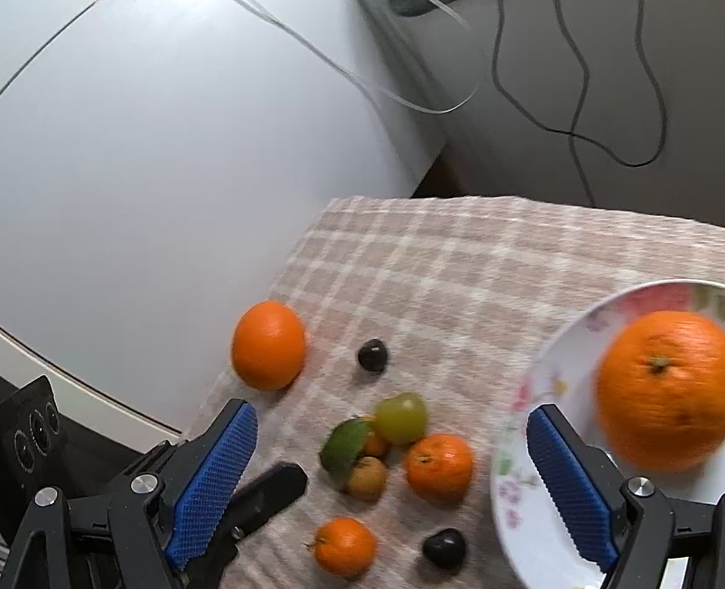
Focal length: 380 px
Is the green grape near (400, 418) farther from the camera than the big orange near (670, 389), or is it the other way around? the green grape
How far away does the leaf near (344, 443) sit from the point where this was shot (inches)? 8.9 inches
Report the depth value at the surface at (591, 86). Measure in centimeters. 36.8 centimeters
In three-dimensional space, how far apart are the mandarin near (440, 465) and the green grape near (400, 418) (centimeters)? 4.7 centimeters
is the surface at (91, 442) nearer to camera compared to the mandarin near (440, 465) no
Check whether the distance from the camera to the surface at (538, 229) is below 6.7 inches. no
